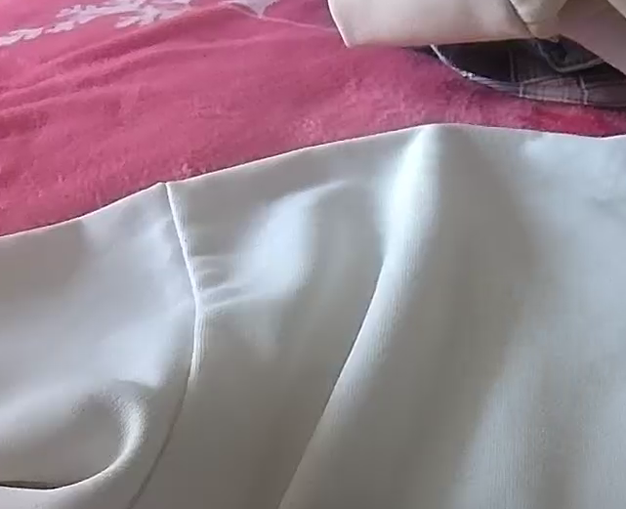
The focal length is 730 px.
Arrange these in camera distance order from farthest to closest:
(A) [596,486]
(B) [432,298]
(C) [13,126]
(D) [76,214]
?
1. (C) [13,126]
2. (D) [76,214]
3. (B) [432,298]
4. (A) [596,486]

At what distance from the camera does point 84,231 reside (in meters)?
0.215

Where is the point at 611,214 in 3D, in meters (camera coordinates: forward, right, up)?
(0.209, 0.090, 0.014)

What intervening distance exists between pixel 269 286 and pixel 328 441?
0.154 ft

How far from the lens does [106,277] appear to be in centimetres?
19.8

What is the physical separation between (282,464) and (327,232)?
7.4 cm

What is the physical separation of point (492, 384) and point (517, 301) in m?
0.029

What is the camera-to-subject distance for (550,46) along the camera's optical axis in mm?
304

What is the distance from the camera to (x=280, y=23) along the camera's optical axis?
1.303 feet

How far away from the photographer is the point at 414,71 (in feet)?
1.121

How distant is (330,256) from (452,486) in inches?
2.84

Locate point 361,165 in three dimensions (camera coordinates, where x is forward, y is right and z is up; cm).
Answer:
(22.7, 1.5, 2.8)

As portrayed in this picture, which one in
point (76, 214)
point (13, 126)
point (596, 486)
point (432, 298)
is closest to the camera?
point (596, 486)

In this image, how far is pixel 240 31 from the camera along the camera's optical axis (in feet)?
1.285

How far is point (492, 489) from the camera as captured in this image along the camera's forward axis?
0.140 metres

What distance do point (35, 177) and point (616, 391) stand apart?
8.99 inches

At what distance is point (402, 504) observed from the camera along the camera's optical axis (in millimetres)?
139

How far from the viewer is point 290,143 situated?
288 millimetres

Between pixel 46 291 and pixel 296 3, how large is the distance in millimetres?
291

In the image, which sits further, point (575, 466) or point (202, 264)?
point (202, 264)

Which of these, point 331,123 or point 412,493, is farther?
point 331,123

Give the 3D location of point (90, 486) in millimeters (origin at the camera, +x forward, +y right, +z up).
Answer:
(132, -45, -42)

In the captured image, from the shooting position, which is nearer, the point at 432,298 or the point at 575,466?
the point at 575,466
